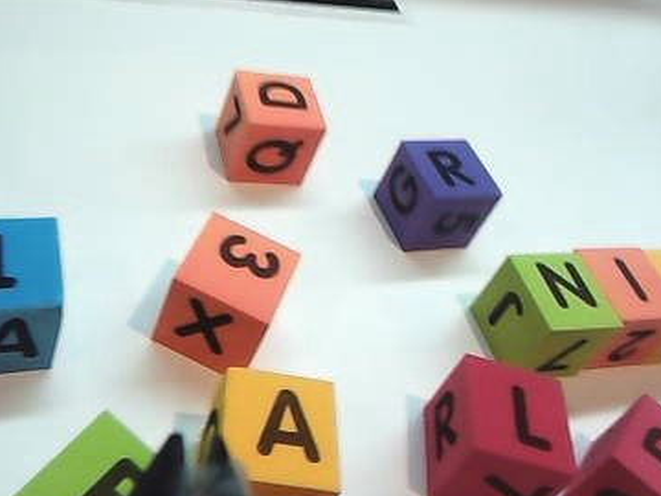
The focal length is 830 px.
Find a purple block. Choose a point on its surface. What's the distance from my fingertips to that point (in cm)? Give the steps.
Where the fingertips would meet: at (193, 469), depth ~ 9.5 cm
Purple block: at (436, 195), depth ~ 49.0 cm
Forward = object depth - fingertip depth = 49.0 - 9.5 = 39.5 cm
Right of the fingertips ~ 10.4 cm
Down from the fingertips ~ -0.2 cm
Total distance = sqrt(forward**2 + right**2 + down**2) = sqrt(39.5**2 + 10.4**2 + (-0.2)**2) = 40.8 cm
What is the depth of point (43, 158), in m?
0.49
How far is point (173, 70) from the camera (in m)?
0.58
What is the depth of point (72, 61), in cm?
56.1
